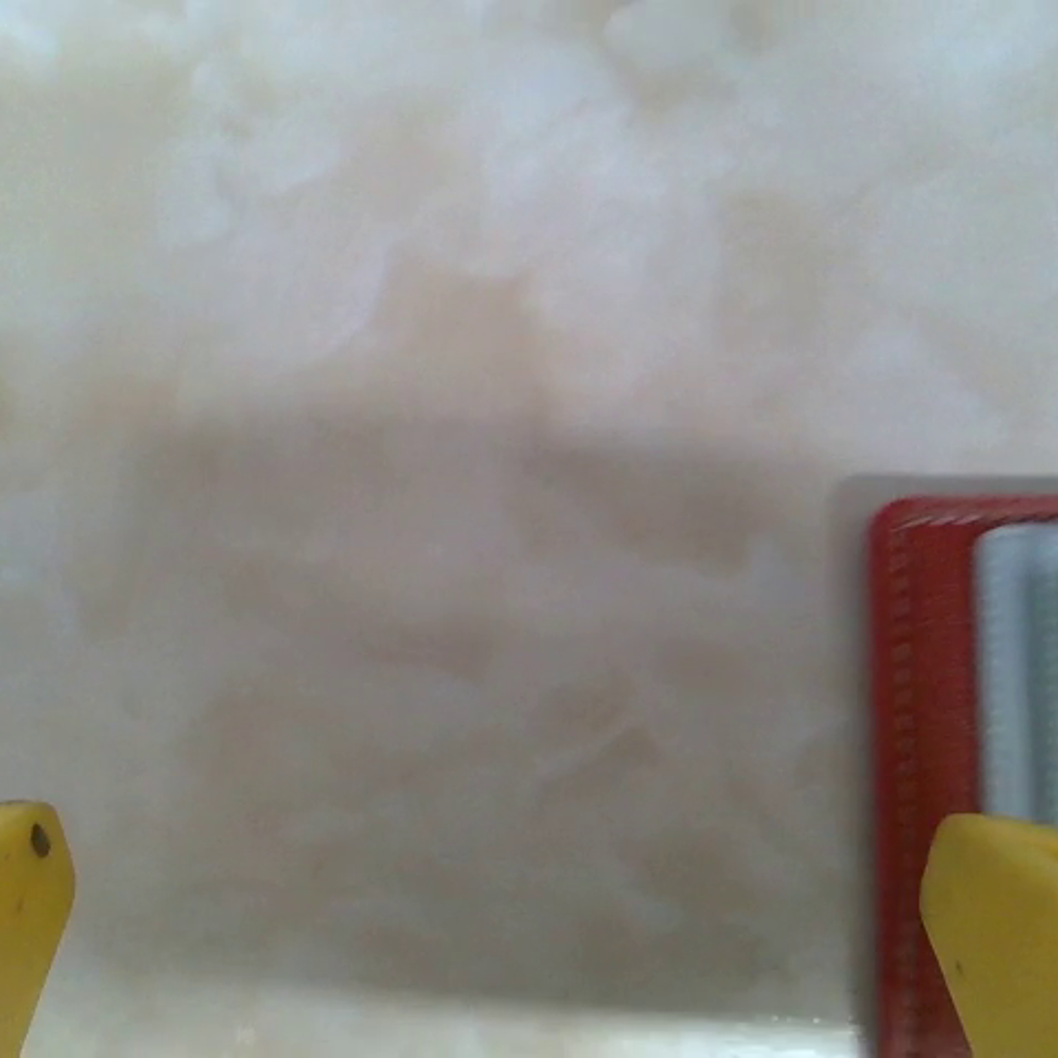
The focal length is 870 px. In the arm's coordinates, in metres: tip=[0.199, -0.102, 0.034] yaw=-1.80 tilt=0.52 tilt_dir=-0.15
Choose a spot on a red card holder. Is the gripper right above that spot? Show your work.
Red card holder: at (924, 538)
Going straight down, the gripper lands at: (505, 795)
Error right in the image ≈ 0.054 m
Error up in the image ≈ 0.035 m
Image right, in the arm's axes = (cos(yaw), sin(yaw)) = (cos(-1.80), sin(-1.80)) = (-0.227, -0.974)
Image up, in the arm's axes = (-sin(yaw), cos(yaw)) = (0.974, -0.227)
Move = error right × image right + error up × image up = 0.054 × (-0.227, -0.974) + 0.035 × (0.974, -0.227) = (0.022, -0.061) m
Goal = tip + move = (0.199, -0.102) + (0.022, -0.061) = (0.221, -0.163) m
Distance to move = √(0.022² + (-0.061)²) = 0.065 m
Lined up (within 0.02 m)? 0.065 ≥ 0.02, so no
